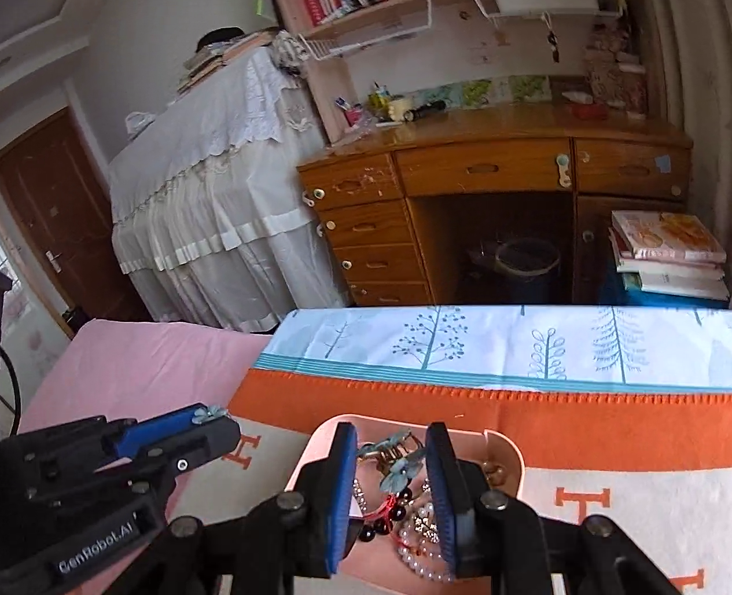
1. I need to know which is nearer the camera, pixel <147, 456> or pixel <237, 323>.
pixel <147, 456>
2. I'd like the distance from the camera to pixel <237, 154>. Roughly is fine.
around 45 inches
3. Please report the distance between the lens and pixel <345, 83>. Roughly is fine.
around 51 inches
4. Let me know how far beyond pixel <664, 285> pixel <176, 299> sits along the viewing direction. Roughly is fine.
around 48 inches
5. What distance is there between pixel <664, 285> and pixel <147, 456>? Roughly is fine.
around 32 inches
